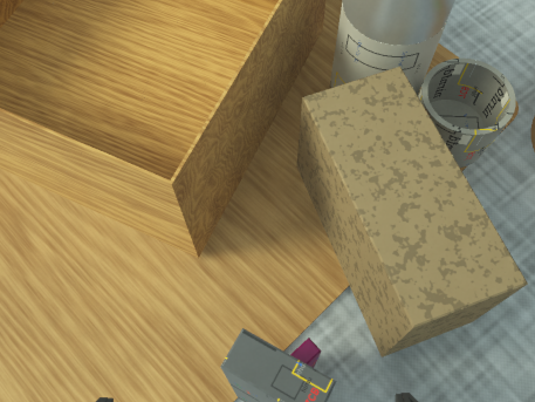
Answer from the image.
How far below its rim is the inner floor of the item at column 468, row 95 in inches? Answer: 1.4
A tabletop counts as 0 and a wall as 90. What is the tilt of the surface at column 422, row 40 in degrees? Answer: 90
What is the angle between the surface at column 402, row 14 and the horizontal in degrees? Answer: 60
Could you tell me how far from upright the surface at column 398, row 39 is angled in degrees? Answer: 0
